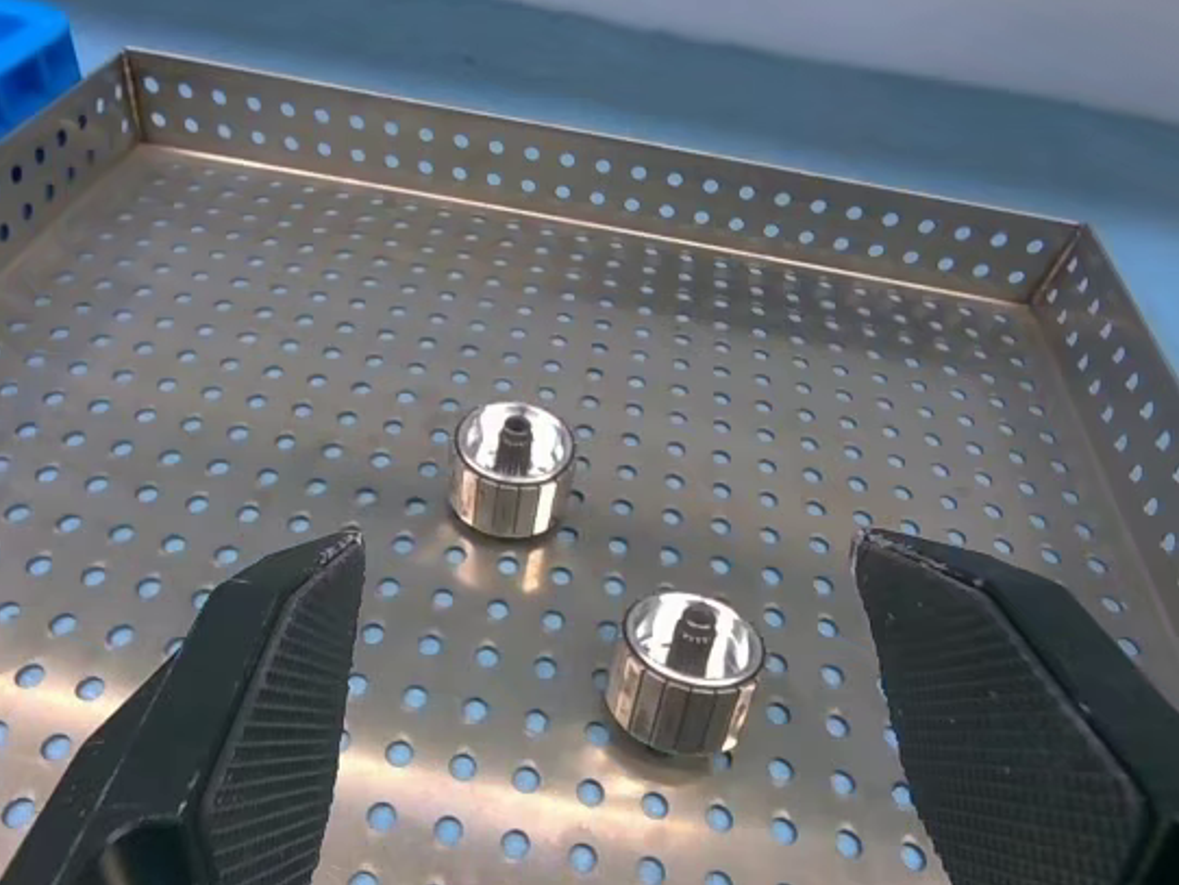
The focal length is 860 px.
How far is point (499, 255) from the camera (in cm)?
37.3
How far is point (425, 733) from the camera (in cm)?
21.8
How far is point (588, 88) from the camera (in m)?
0.511
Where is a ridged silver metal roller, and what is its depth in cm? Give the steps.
Pixel: (514, 453)
Edge pixels: (453, 470), (573, 470)
Size in the image = 573 − 453 = 120 px
True size ≈ 3.4 cm
Distance = focal length × true size / size in the image = 860 × 3.4 / 120 = 24.4 cm
